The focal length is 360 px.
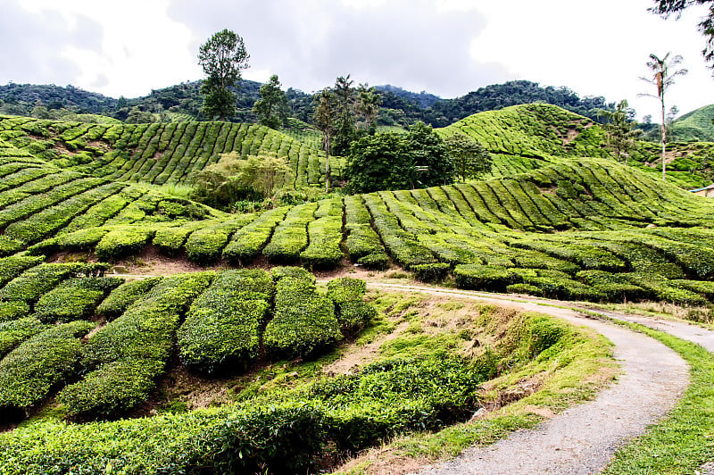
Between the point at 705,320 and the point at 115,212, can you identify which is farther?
the point at 115,212

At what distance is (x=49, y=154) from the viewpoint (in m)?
35.1

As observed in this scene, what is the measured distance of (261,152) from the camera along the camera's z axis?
3994 centimetres

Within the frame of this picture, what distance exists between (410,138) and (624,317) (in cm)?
3019

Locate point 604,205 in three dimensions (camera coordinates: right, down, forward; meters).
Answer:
(18.27, -2.34, 26.28)

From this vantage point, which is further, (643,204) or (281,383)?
(643,204)

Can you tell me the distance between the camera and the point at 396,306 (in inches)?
473

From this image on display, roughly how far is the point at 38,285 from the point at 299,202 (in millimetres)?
20089

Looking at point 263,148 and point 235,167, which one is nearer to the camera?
point 235,167

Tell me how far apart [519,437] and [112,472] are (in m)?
5.01

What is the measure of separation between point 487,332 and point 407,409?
4612 millimetres

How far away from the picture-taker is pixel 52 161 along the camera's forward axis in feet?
113

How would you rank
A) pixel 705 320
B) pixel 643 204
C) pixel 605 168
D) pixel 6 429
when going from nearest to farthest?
pixel 6 429
pixel 705 320
pixel 643 204
pixel 605 168

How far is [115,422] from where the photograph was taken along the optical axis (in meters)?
6.03

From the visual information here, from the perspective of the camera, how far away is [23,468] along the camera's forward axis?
4.59 m

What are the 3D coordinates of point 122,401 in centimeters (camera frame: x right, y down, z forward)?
(-485, 339, 738)

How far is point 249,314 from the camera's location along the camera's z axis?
34.0 feet

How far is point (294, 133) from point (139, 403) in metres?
69.9

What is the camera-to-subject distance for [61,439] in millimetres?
5285

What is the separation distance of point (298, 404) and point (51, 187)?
23293mm

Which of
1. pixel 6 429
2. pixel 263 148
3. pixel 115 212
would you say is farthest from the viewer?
pixel 263 148

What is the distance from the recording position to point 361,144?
118 feet

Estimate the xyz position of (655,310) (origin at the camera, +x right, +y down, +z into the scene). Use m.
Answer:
(8.67, 2.11, 10.34)
